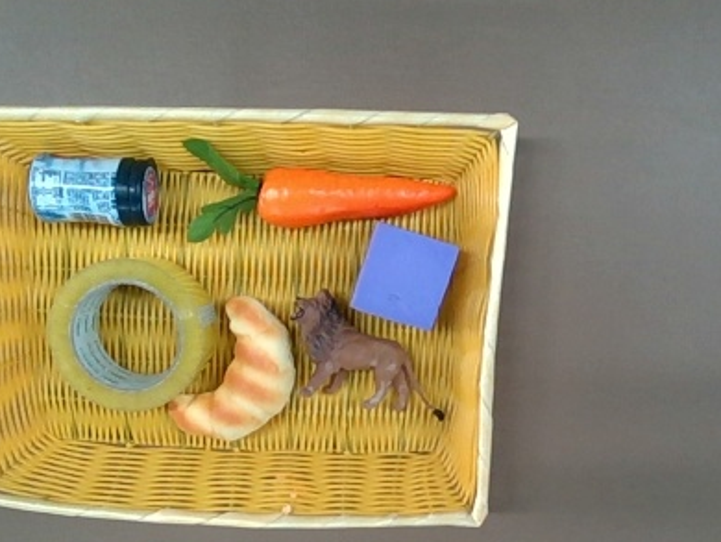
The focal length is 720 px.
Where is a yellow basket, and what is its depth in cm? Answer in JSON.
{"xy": [333, 465], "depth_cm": 57.2}
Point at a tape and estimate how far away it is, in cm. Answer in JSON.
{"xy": [85, 365], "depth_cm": 52.3}
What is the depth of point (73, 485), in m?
0.551
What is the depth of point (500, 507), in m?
0.597
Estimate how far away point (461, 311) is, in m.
0.537
